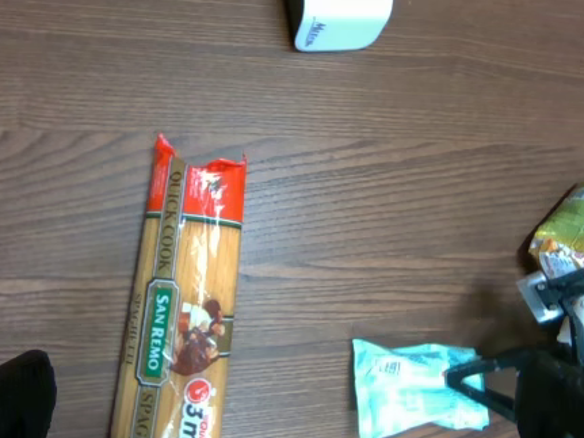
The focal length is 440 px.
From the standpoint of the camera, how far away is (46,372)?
3.60 inches

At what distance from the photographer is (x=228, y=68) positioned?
0.420 m

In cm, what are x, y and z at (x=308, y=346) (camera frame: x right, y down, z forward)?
(1.4, 11.5, 39.9)

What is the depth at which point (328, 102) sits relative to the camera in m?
0.444

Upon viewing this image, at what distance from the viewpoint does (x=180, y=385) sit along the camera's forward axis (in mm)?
327

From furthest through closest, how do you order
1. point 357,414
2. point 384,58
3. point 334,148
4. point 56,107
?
1. point 384,58
2. point 334,148
3. point 357,414
4. point 56,107

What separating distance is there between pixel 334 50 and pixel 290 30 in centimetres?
4.9

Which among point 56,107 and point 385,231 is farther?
point 385,231

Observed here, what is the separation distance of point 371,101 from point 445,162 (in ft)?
0.335

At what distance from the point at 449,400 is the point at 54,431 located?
340 mm

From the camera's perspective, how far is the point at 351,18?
0.406 metres

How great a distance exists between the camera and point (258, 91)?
425 mm

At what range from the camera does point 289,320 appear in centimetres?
39.8

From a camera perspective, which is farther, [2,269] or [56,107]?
[56,107]

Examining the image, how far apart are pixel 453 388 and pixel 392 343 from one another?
0.066 meters

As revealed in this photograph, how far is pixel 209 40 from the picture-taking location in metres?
0.419

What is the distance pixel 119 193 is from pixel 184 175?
6.1cm

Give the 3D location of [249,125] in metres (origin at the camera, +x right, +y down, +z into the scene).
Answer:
(-0.040, -0.088, 0.417)

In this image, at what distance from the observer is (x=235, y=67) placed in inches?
16.61

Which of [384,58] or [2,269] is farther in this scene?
[384,58]

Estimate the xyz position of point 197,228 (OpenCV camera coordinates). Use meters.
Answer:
(-0.077, 0.008, 0.354)

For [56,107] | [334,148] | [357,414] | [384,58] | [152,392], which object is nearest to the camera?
[152,392]

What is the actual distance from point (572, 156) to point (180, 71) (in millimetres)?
455
